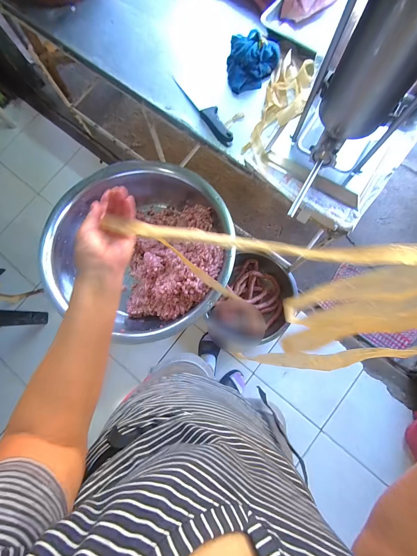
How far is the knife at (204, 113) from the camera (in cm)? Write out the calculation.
Edges: (180, 78), (230, 146)
Real span parallel to the image plane: about 25.6 cm
Span in the image = sqrt((230 - 180)^2 + (146 - 78)^2) = 84 px
Focal length: about 250 px
Distance = focal length * real span / span in the image = 250 * 25.6 / 84 = 76.2 cm
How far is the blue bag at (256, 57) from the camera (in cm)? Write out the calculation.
Edges: (253, 29), (253, 90)
Real span parallel to the image plane: about 18.2 cm
Span in the image = 90 - 29 = 61 px
Distance = focal length * real span / span in the image = 250 * 18.2 / 61 = 74.6 cm
